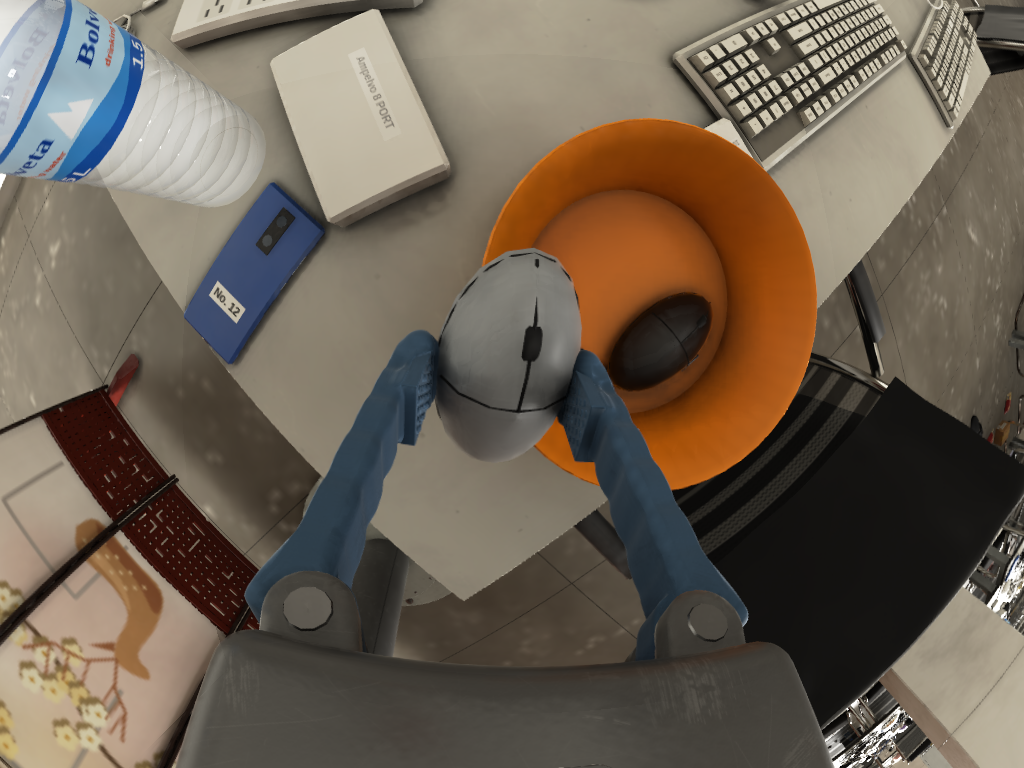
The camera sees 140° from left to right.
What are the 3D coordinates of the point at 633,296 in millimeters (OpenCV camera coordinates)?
(102, -74, 338)

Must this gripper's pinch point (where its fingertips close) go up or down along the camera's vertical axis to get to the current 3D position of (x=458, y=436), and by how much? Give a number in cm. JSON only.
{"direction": "down", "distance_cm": 2.6}

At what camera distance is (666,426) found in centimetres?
34.2

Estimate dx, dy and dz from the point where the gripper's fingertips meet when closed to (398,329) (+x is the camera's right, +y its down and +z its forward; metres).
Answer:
(-0.087, -0.041, 0.154)

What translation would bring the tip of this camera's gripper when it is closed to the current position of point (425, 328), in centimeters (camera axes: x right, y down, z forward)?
(-6.5, -4.2, 15.6)

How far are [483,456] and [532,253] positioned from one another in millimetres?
92

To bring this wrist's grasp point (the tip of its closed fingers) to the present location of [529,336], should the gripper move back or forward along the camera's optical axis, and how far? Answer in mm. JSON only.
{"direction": "back", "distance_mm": 35}

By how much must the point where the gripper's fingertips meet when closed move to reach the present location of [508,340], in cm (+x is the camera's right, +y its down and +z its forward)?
(0.4, -1.2, -3.2)

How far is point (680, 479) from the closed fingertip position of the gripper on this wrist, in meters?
0.190

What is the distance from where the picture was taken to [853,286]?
447 mm

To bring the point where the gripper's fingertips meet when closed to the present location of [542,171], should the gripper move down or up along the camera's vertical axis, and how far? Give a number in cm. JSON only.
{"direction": "up", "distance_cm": 12.7}

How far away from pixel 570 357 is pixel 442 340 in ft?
0.165

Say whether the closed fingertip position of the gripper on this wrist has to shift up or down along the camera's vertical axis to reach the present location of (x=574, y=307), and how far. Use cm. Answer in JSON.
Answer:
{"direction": "up", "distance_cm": 2.5}

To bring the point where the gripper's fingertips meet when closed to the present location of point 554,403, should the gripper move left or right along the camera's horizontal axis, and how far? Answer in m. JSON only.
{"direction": "right", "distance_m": 0.022}

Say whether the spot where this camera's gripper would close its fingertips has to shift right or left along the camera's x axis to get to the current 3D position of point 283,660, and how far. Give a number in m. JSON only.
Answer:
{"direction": "left", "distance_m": 0.026}

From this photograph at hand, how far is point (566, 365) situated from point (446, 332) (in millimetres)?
48

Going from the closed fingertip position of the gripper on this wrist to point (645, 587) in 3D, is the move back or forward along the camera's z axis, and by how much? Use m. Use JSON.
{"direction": "back", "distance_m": 0.081}

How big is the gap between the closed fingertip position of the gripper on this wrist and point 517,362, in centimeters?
3.0

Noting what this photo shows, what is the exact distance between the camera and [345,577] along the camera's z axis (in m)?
0.082

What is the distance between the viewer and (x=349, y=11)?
0.812 feet
